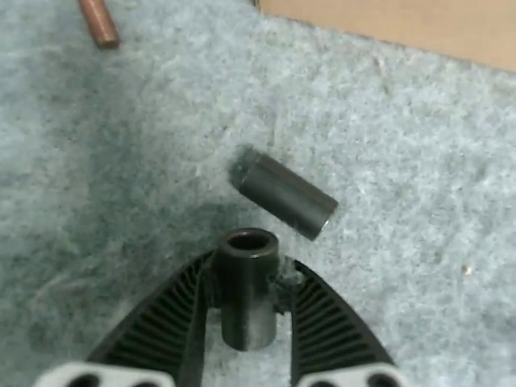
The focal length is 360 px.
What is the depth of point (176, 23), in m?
0.156
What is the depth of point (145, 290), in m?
0.127
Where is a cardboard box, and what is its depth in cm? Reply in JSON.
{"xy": [476, 30], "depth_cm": 14.4}
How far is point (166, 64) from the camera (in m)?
0.151
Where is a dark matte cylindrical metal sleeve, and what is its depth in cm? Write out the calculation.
Location: (282, 193)
Edges: (248, 170), (326, 222)
Size in pixels = √((326 - 248)² + (222 - 170)²) = 94 px
True size ≈ 3.3 cm
Distance from the camera = focal length × true size / size in pixels = 360 × 3.3 / 94 = 12.6 cm
